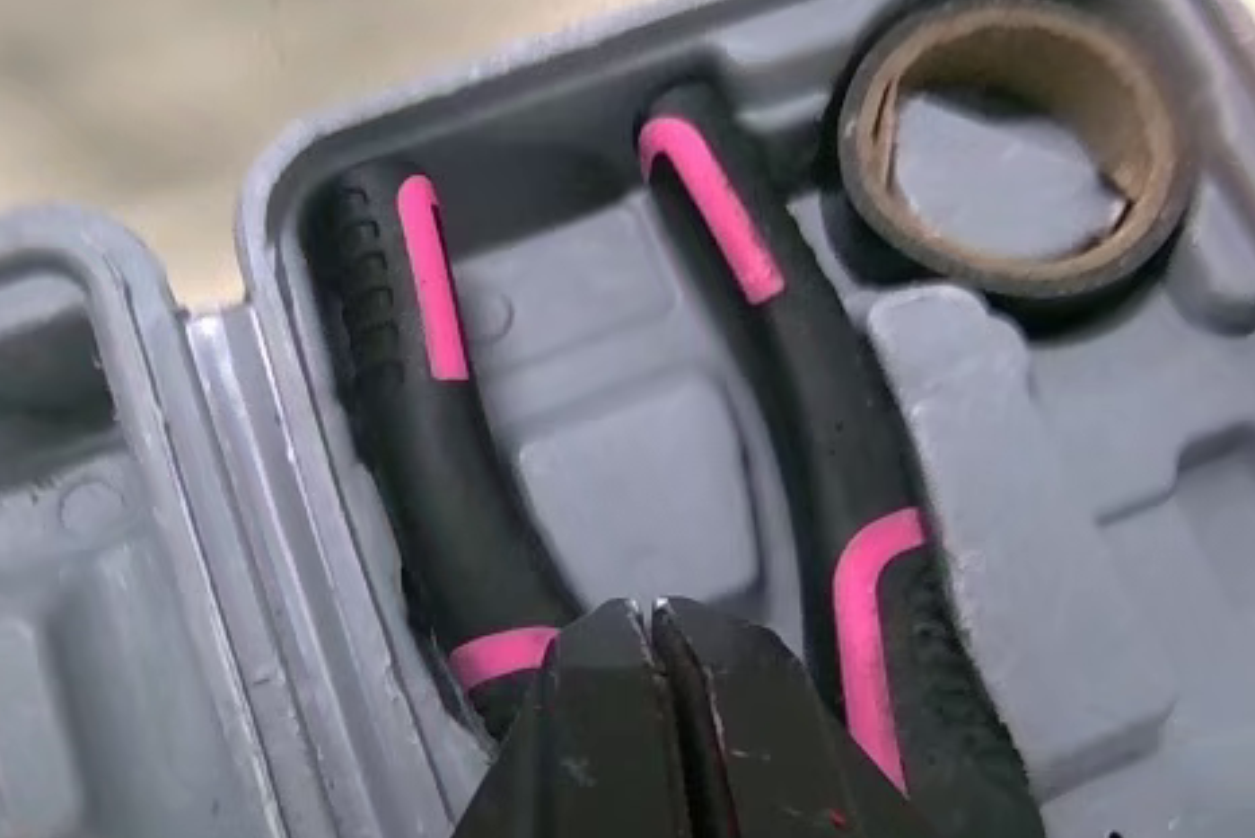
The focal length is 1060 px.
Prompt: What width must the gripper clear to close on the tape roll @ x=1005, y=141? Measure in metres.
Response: 0.038 m

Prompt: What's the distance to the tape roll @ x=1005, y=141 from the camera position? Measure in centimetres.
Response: 11.8 cm

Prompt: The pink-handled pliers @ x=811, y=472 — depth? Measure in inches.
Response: 4.3 in

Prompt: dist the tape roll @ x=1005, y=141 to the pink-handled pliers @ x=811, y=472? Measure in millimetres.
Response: 46 mm

